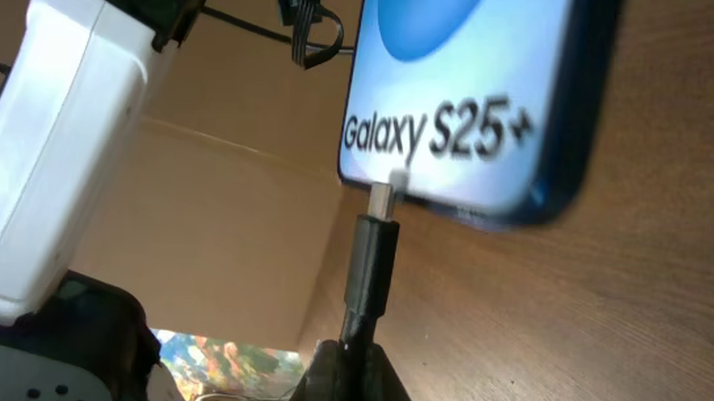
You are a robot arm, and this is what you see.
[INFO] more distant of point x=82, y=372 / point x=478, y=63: point x=82, y=372
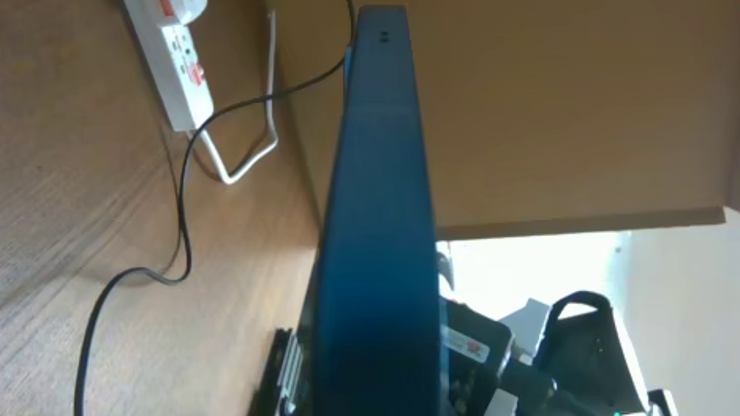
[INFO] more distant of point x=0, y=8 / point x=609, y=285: point x=609, y=285
